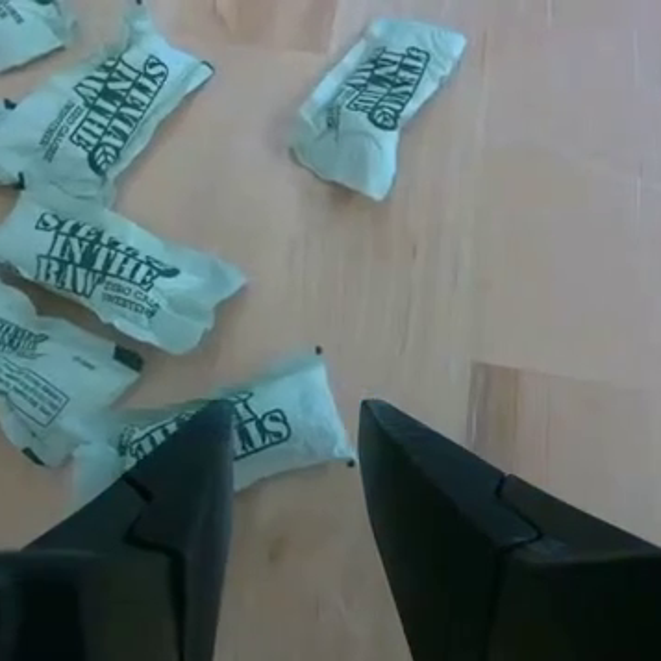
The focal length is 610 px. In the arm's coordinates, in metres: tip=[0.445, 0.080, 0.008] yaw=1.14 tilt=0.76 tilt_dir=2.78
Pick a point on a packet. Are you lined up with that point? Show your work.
Packet: at (360, 108)
Spot straight below the gripper: (309, 446)
Offset right in the picture: about 0.015 m
Offset up in the picture: about 0.080 m
Picture right, in the arm's axes = (cos(yaw), sin(yaw)) = (cos(1.14), sin(1.14)) = (0.418, 0.909)
Picture up, in the arm's axes = (-sin(yaw), cos(yaw)) = (-0.909, 0.418)
Move = offset right * picture right + offset up * picture up = 0.015 * (0.418, 0.909) + 0.080 * (-0.909, 0.418) = (-0.066, 0.047) m
Goal = tip + move = (0.445, 0.080) + (-0.066, 0.047) = (0.379, 0.127) m
Distance to move = sqrt((-0.066)^2 + 0.047^2) = 0.081 m
Lined up (within 0.02 m)? 0.081 >= 0.02, so no
